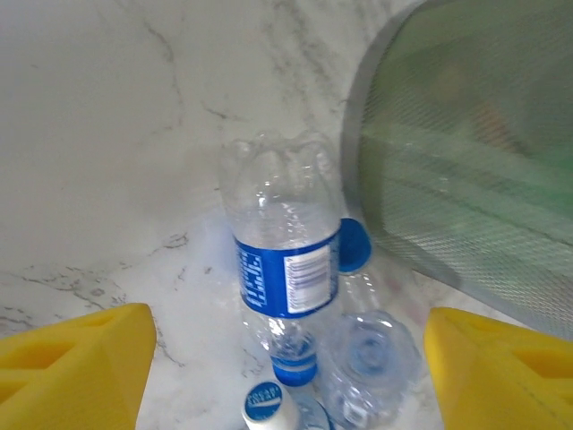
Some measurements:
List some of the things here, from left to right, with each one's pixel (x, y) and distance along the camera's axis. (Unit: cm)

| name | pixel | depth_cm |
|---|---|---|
| clear plastic bottle | [268, 406] | 20.7 |
| clear plastic bottle | [282, 198] | 16.4 |
| clear plastic bottle | [369, 363] | 17.1 |
| clear plastic bottle | [417, 299] | 35.6 |
| green mesh basket | [457, 150] | 17.2 |

